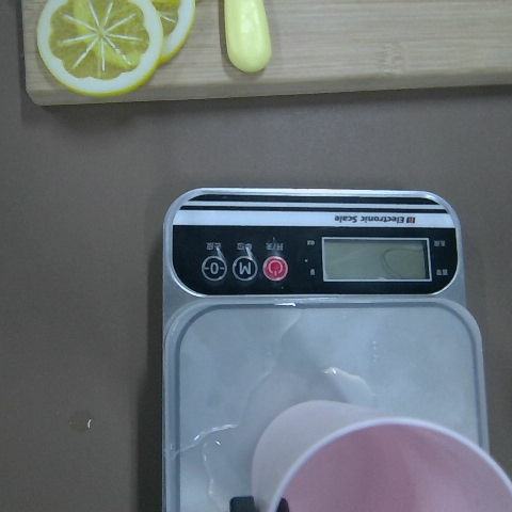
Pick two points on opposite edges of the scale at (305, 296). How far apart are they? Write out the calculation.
Actual size ~ 14.3 cm
Edges: (163, 350), (481, 350)
Size in the image = 481 - 163 = 318 px
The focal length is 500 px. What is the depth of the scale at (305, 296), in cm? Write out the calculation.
Depth = focal length * actual size / size in the image = 500 * 14.3 / 318 = 22.5 cm
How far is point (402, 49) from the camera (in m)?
0.260
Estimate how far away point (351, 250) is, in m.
0.240
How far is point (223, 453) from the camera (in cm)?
20.6
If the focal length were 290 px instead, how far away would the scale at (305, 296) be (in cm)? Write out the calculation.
Depth = focal length * actual size / size in the image = 290 * 14.3 / 318 = 13.0 cm
